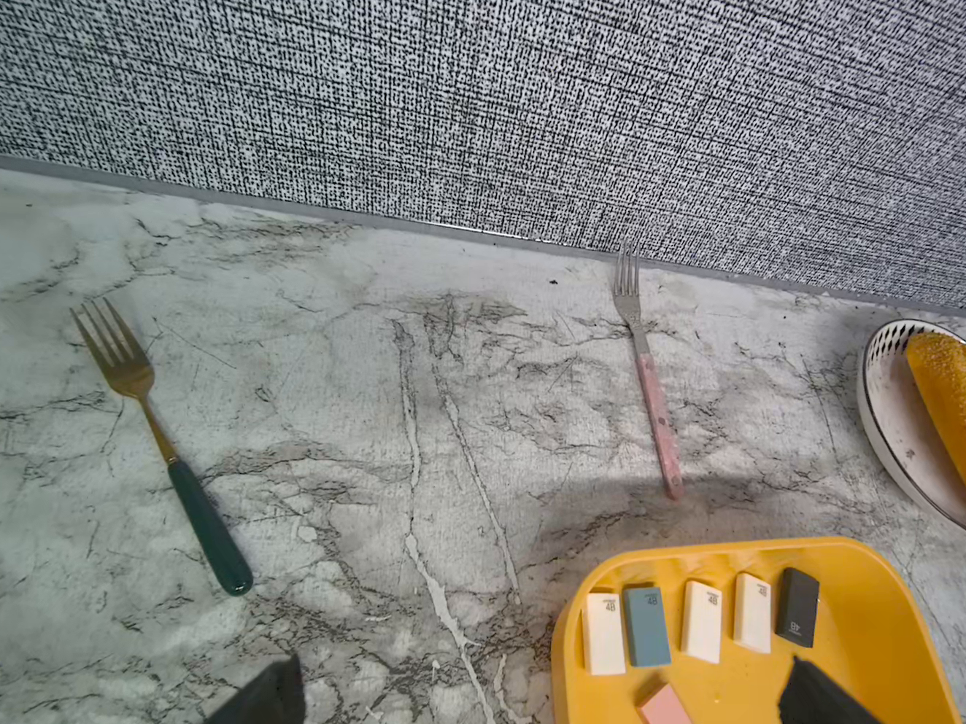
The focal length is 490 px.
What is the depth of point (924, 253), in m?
0.521
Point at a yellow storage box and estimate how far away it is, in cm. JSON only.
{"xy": [567, 682], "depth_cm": 24.2}
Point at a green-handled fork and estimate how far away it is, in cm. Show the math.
Pixel: (156, 431)
Edges: (89, 302), (250, 587)
Size in pixels = √((250 − 89)² + (587 − 302)²) = 327 px
Physical size ≈ 20.5 cm
Depth = focal length × physical size / size in pixels = 490 × 20.5 / 327 = 30.7 cm
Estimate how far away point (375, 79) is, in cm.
34.3
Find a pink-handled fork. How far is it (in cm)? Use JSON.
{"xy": [654, 386], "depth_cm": 39.8}
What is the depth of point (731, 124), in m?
0.390
